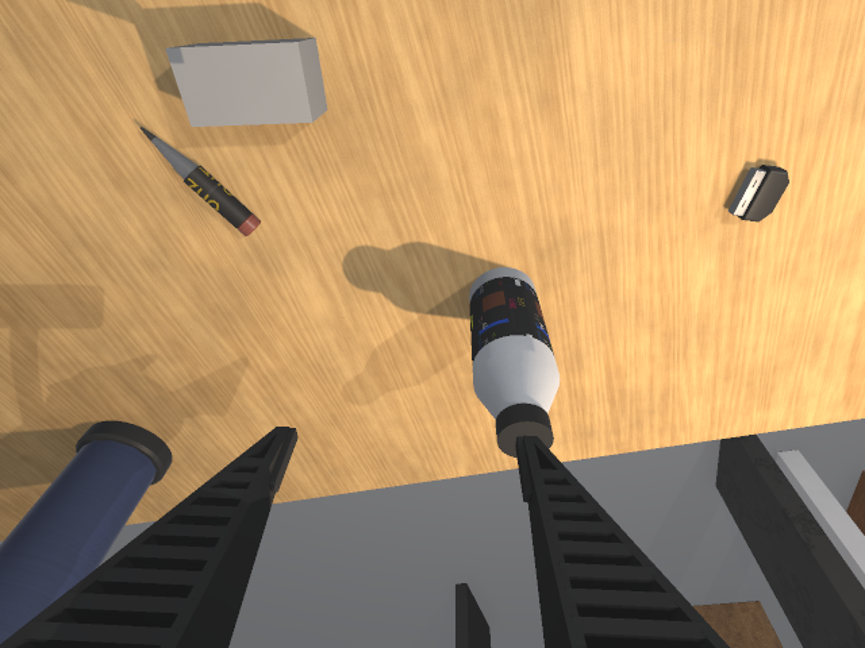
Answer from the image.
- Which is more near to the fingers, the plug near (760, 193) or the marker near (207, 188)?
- The marker.
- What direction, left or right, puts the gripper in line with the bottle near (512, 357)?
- Right.
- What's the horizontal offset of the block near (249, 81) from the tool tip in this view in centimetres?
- Left: 9.8 centimetres.
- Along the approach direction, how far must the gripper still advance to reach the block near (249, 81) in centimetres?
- 18.1 centimetres.
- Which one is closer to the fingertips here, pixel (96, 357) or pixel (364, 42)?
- Pixel (364, 42).
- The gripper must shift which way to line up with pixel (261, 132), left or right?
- Left.
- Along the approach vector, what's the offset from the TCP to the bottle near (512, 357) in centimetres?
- 11.5 centimetres.
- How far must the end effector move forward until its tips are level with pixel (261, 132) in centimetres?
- 21.8 centimetres.
